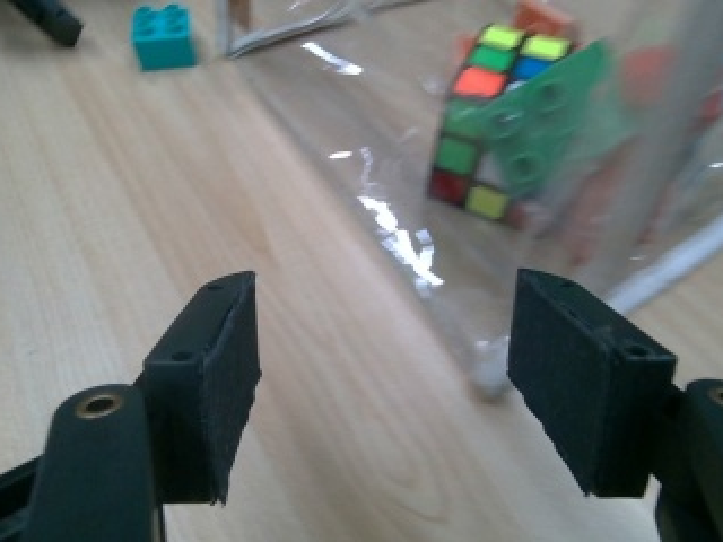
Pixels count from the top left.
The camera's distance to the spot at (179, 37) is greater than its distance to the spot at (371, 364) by 8.7 cm.
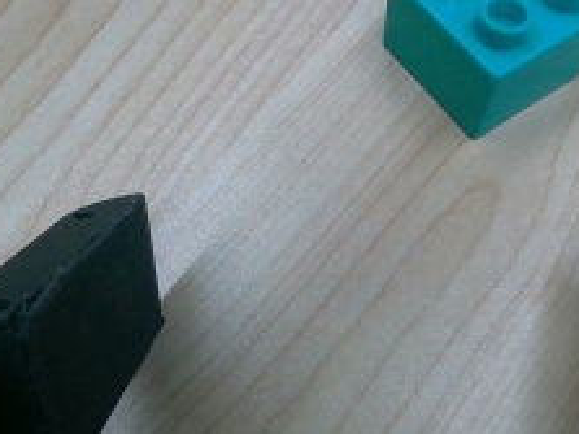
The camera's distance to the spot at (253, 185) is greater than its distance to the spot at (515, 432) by 2.5 cm.
